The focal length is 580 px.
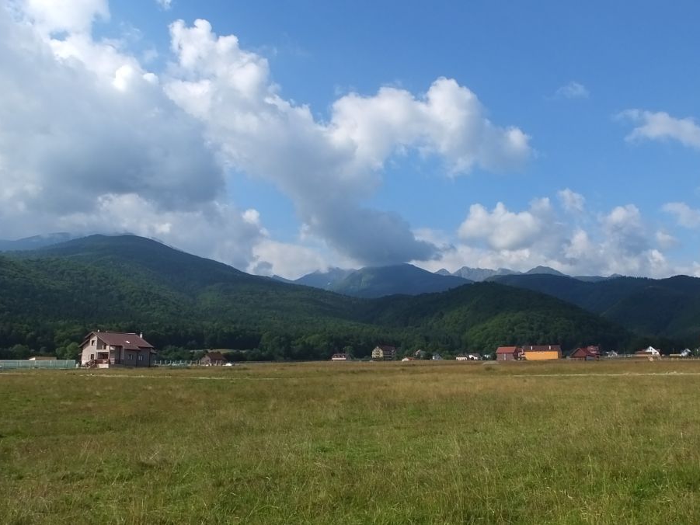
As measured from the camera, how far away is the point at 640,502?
26.0 ft

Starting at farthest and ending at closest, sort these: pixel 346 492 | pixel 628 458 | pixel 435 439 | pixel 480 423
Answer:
pixel 480 423 → pixel 435 439 → pixel 628 458 → pixel 346 492

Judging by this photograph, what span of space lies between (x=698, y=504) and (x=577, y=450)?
412cm

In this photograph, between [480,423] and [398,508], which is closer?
[398,508]

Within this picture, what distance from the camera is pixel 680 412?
19.1 meters

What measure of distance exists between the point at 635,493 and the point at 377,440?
26.2 ft

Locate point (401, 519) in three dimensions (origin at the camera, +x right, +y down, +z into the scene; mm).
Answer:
(680, 3379, 7606)

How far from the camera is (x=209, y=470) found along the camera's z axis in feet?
38.6

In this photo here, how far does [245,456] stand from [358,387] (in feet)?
82.8

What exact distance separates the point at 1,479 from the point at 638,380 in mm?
36050

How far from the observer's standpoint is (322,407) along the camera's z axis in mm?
24740

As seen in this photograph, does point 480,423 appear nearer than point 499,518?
No

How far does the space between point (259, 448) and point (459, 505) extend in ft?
24.0

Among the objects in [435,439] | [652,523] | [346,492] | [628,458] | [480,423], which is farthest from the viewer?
[480,423]

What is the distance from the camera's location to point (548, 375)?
50015mm

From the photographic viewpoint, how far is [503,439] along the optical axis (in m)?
14.4

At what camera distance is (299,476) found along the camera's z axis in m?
10.7

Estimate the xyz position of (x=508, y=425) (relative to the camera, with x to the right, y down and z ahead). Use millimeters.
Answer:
(4775, 4924, 17226)

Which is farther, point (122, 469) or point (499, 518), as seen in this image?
point (122, 469)

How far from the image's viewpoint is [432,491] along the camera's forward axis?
28.8 feet

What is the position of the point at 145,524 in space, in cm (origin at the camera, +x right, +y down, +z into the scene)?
(-269, 348, 793)

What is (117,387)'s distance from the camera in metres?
40.0

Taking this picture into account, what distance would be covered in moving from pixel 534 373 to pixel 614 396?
32821 millimetres
